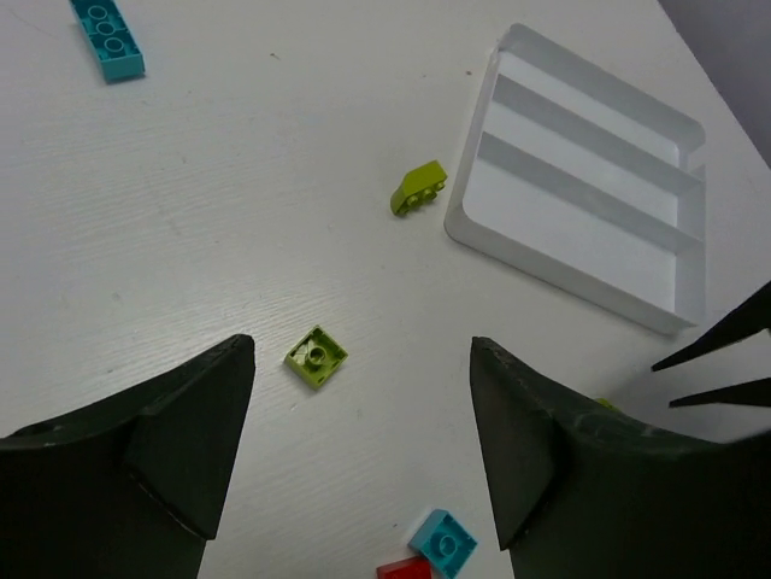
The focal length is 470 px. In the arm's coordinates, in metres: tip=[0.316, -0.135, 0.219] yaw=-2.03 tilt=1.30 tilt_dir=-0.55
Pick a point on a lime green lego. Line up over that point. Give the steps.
Lime green lego: at (422, 183)
Where the gripper would land: (278, 426)
Offset right in the picture: about 0.098 m
Offset up in the picture: about 0.197 m
Picture right, in the arm's axes = (cos(yaw), sin(yaw)) = (cos(-2.03), sin(-2.03)) = (-0.443, -0.896)
Picture up, in the arm's axes = (-sin(yaw), cos(yaw)) = (0.896, -0.443)
Move = offset right * picture right + offset up * picture up = 0.098 * (-0.443, -0.896) + 0.197 * (0.896, -0.443) = (0.133, -0.175) m
New position = tip + move = (0.316, -0.135) + (0.133, -0.175) = (0.449, -0.310) m
Distance to move = sqrt(0.133^2 + (-0.175)^2) = 0.220 m
Lined up already (within 0.02 m)? 0.220 >= 0.02, so no
